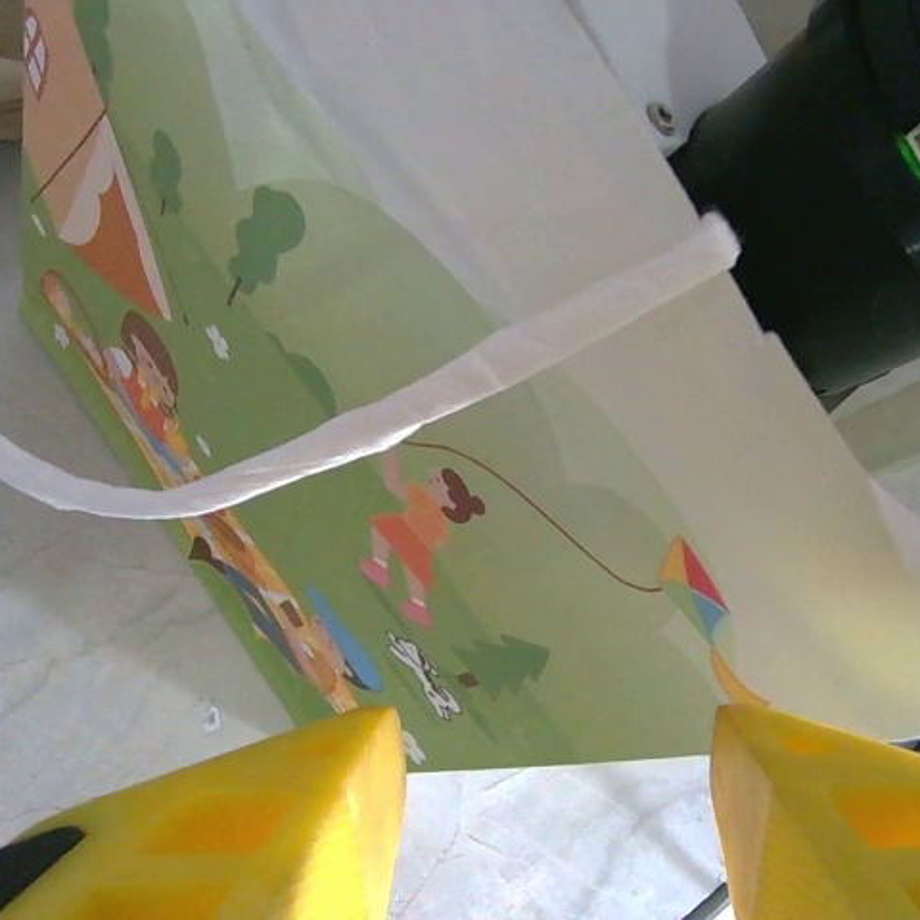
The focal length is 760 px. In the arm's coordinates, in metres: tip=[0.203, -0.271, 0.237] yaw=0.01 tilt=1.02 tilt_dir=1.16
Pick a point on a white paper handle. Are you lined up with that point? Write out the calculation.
White paper handle: pixel (554, 334)
Where the gripper would land if lowered vertically: (204, 794)
Error right in the image: about -0.013 m, after correcting for the viewing angle (in raw pixels, the point is right of the landing spot)
Error up in the image: about 0.045 m
Image right, in the arm's axes = (cos(yaw), sin(yaw)) = (cos(0.01), sin(0.01)) = (1.000, 0.010)
Image up, in the arm's axes = (-sin(yaw), cos(yaw)) = (-0.010, 1.000)
Move = error right * image right + error up * image up = -0.013 * (1.000, 0.010) + 0.045 * (-0.010, 1.000) = (-0.013, 0.045) m
New position = tip + move = (0.203, -0.271) + (-0.013, 0.045) = (0.190, -0.226) m
Length of the move = sqrt((-0.013)^2 + 0.045^2) = 0.047 m
Lined up (within 0.02 m)? 0.047 >= 0.02, so no
